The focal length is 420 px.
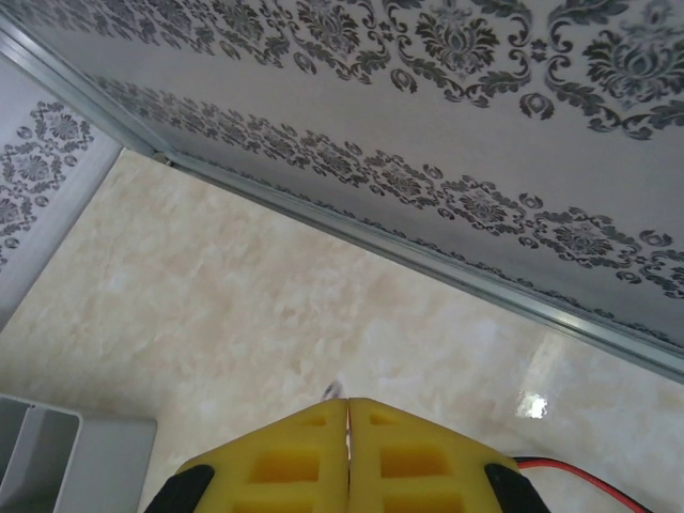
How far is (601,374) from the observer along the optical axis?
0.888 feet

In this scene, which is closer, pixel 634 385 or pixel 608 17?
pixel 608 17

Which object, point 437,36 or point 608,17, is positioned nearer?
point 608,17

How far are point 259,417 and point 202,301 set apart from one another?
0.427 feet

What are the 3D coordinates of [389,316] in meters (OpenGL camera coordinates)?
(0.038, -0.045, -0.337)

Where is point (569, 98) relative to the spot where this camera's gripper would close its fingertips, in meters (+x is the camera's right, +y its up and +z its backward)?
(0.081, 0.094, -0.056)

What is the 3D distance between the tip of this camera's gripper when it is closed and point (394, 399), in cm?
23.2

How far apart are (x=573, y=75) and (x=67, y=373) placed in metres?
0.51

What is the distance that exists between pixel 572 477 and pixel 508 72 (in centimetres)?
24.1

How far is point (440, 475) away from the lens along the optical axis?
68 millimetres

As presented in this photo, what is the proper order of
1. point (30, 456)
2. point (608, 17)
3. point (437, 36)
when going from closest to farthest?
point (608, 17), point (437, 36), point (30, 456)

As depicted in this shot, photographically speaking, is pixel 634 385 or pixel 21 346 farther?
pixel 21 346

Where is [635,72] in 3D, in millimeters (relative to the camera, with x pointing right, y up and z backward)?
(90, 58, -127)

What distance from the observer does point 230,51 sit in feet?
0.81

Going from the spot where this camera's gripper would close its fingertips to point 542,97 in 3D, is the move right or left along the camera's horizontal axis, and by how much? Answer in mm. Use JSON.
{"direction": "right", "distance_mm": 74}

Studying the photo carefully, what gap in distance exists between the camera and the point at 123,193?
1.705ft

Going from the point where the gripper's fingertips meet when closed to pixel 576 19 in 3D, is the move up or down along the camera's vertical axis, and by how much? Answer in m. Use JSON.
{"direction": "up", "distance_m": 0.106}

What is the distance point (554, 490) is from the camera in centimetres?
25.7

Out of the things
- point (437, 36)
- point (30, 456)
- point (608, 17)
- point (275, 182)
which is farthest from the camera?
point (275, 182)

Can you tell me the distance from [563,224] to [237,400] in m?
0.28

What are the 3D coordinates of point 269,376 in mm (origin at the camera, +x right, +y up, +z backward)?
(-61, -98, -356)

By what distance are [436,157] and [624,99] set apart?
106 mm

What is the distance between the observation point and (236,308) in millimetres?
394

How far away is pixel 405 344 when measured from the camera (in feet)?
1.06

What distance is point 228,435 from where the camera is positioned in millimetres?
350

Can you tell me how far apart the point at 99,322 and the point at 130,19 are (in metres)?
0.31

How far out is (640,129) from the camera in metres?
0.15
